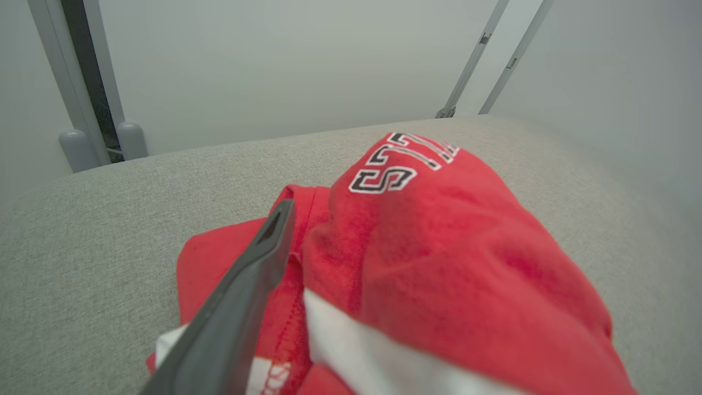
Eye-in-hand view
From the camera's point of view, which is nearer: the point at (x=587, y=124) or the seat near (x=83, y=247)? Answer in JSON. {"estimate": "seat near (x=83, y=247)"}
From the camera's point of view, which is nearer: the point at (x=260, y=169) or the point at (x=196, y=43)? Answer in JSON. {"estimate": "point at (x=260, y=169)"}
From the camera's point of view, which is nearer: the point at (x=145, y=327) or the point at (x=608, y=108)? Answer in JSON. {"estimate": "point at (x=145, y=327)"}
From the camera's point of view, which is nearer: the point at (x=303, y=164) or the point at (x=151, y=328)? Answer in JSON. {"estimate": "point at (x=151, y=328)"}
